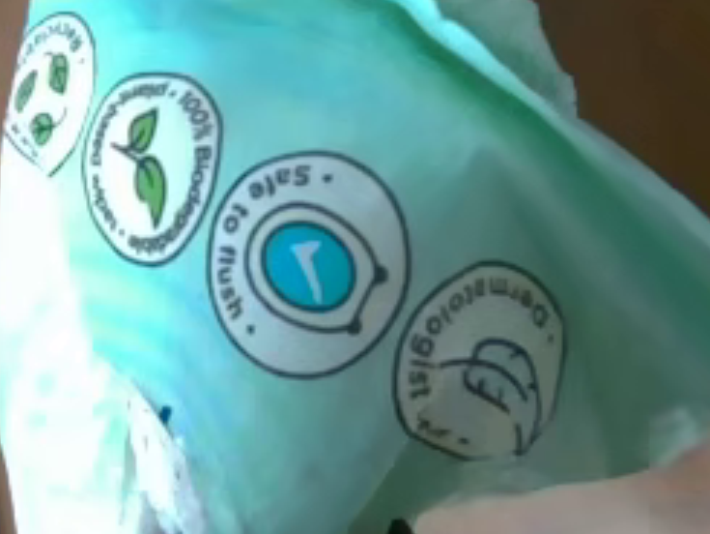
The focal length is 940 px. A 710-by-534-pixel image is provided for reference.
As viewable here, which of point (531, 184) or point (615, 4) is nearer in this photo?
point (531, 184)

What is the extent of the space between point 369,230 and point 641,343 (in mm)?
26

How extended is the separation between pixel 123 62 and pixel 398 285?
3.3 centimetres

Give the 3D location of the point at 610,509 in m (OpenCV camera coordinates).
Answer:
(0.042, 0.040, 0.159)

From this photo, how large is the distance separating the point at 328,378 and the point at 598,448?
2.5 cm

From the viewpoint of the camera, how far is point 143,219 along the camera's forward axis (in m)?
0.08

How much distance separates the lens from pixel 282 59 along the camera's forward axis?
3.26 inches

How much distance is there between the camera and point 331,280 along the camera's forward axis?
0.247ft

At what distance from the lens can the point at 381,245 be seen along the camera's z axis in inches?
3.00

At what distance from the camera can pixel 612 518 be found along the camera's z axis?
0.522ft

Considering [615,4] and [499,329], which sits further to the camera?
[615,4]

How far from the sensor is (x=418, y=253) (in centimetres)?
7.7

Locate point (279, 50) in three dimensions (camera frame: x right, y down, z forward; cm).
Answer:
(-0.7, -1.9, 8.3)

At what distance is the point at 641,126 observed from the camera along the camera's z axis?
158mm

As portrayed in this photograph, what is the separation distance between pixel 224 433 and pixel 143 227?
1.9 cm

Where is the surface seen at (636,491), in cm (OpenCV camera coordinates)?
(4.5, 3.7, 15.8)

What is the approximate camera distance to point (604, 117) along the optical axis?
0.16m

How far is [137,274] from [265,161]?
0.01 metres

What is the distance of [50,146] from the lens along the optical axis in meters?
0.09

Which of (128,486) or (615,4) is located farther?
(615,4)
